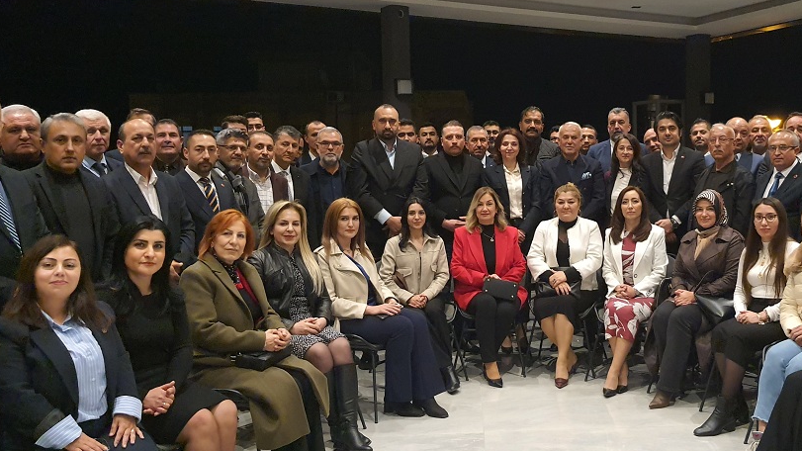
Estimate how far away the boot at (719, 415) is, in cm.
445.3
